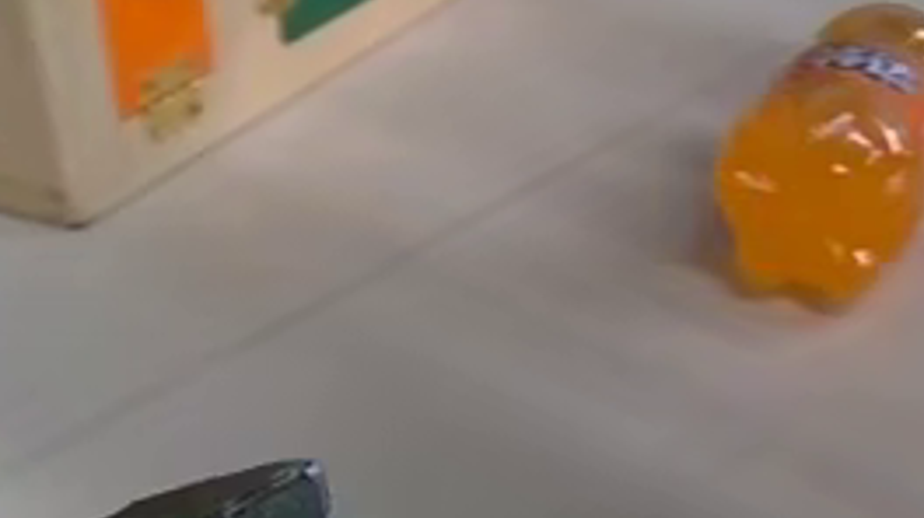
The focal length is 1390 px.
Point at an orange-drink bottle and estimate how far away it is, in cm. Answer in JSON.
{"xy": [841, 152], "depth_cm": 34.4}
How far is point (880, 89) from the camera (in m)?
0.363
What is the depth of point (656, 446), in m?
0.305
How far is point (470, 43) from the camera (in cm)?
50.4
